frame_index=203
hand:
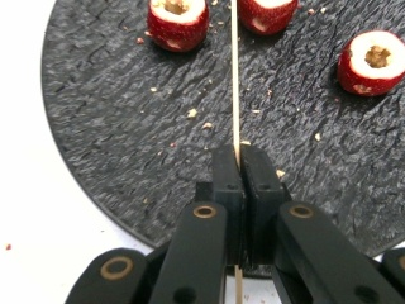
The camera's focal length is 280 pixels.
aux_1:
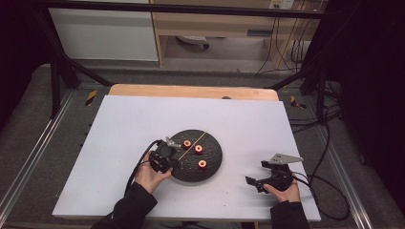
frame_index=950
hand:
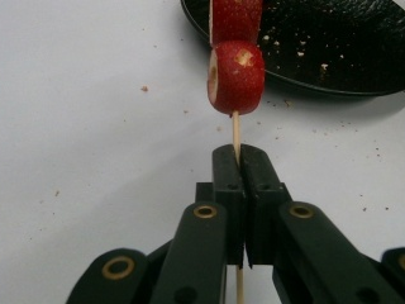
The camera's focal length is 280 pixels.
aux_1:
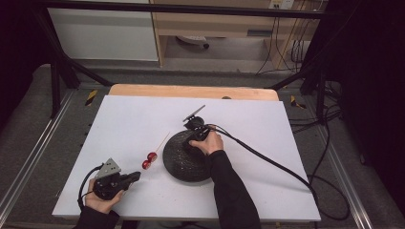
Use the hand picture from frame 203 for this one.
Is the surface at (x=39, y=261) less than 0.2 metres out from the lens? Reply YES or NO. YES.
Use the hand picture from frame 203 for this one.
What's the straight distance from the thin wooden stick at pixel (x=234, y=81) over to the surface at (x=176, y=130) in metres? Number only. 0.038
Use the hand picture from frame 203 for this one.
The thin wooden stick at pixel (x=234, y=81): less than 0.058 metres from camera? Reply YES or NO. NO.
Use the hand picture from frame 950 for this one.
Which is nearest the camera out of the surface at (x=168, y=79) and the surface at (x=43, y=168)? surface at (x=43, y=168)
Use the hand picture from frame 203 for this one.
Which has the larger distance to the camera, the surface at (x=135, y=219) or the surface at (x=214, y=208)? surface at (x=135, y=219)
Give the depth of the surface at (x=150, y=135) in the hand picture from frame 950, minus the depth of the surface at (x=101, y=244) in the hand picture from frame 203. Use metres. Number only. 0.029
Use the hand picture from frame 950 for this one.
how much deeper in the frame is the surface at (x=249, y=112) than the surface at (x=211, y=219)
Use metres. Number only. 0.030
